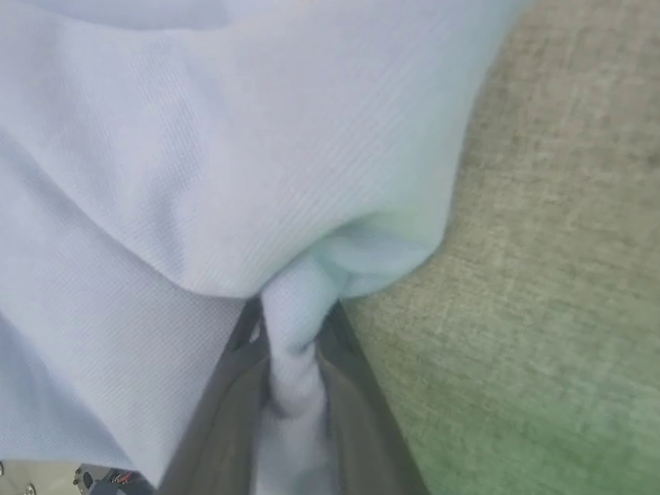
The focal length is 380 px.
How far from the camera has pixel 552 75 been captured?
0.224ft

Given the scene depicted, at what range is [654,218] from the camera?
0.225ft

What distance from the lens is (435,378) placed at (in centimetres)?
8.8

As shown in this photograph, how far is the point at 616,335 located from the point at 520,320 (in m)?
0.01

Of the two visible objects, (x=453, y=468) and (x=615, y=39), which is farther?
(x=453, y=468)

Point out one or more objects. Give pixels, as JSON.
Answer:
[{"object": "blue cloth", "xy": [131, 175]}]

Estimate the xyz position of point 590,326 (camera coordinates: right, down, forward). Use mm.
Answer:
(46, 14, 73)

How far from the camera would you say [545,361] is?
77 millimetres

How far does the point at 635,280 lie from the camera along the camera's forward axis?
0.07 meters

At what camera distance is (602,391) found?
7.6 cm

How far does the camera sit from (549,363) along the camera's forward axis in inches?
3.05

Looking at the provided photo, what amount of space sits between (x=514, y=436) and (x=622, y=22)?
0.08 metres

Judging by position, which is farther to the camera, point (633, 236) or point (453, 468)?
point (453, 468)

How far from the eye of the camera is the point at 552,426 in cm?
8.1

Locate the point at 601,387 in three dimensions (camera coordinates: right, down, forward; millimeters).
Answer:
(50, 26, 76)
